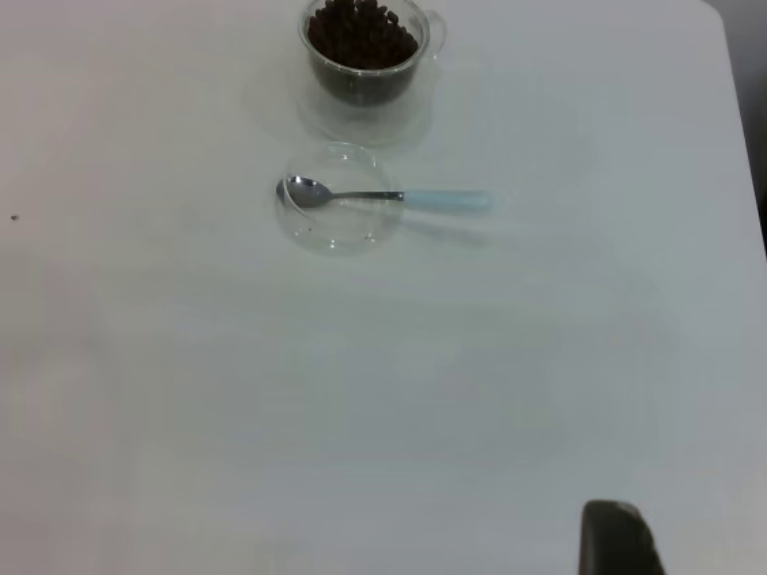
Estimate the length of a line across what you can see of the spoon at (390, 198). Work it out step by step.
Actual size: about 14.8 cm
Edge pixels: (276, 189), (489, 207)
Apparent size = sqrt((489 - 276)^2 + (207 - 189)^2) = 214 px
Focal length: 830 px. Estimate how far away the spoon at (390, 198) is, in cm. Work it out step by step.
Depth = focal length * actual size / apparent size = 830 * 14.8 / 214 = 57.4 cm
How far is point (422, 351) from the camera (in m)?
0.520
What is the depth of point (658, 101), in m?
0.660
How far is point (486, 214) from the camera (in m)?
0.583
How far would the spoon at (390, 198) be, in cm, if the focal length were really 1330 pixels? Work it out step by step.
Depth = focal length * actual size / apparent size = 1330 * 14.8 / 214 = 92.0 cm
